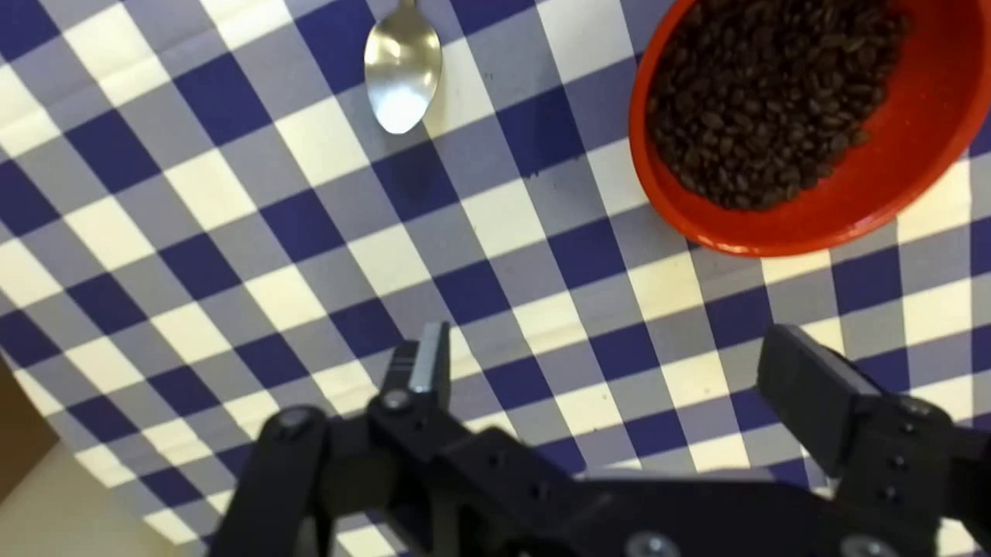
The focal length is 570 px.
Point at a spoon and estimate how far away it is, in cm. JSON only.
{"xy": [404, 43], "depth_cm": 30.3}
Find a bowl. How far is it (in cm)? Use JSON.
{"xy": [924, 126], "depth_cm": 29.1}
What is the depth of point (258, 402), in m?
0.448
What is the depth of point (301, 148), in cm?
34.2
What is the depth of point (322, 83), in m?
0.323
